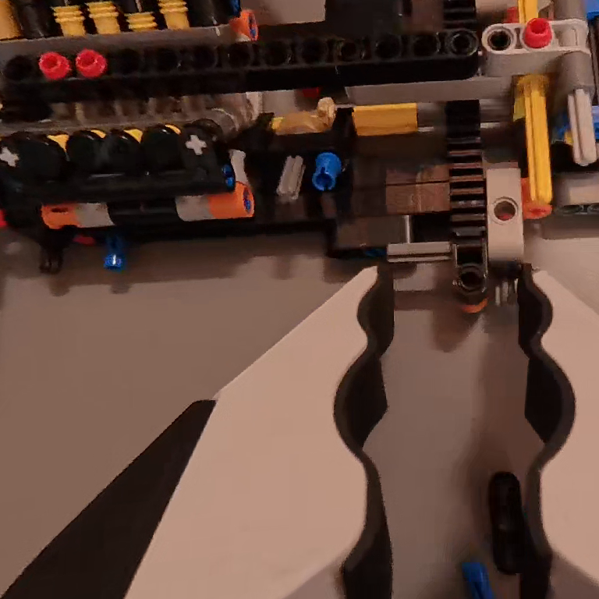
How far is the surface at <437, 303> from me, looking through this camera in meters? 0.157 meters.
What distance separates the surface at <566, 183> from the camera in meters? 0.144 meters.
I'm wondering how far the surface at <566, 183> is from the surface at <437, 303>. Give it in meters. 0.044 meters.
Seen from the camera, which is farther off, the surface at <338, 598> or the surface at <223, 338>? The surface at <223, 338>.
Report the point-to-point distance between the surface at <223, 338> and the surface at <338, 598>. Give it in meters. 0.107 meters.
